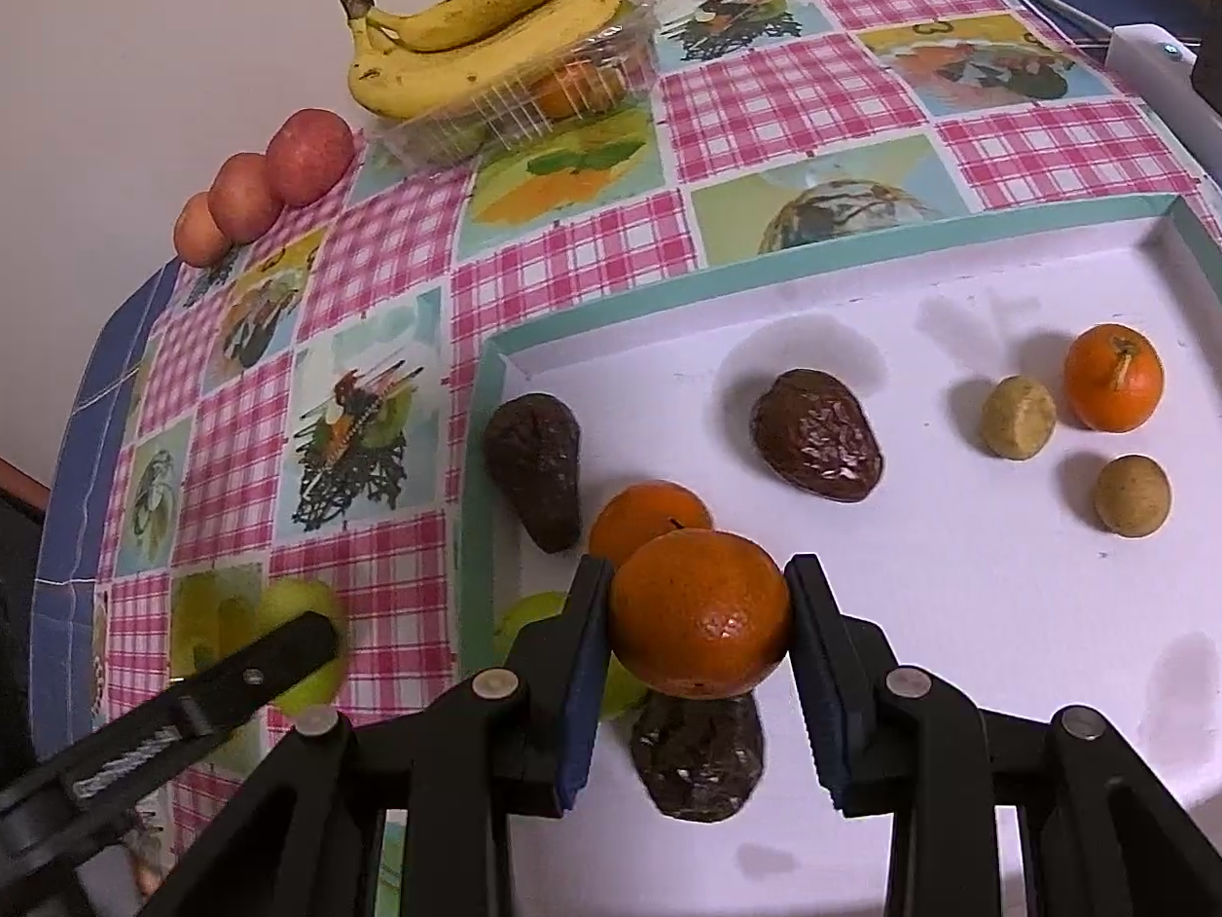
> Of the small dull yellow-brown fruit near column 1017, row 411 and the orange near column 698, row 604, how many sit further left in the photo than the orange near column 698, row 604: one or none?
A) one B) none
B)
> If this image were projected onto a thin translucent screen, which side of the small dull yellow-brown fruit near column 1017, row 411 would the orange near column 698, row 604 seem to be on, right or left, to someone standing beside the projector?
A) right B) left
B)
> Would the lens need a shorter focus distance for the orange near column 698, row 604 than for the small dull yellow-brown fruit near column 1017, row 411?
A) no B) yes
B)
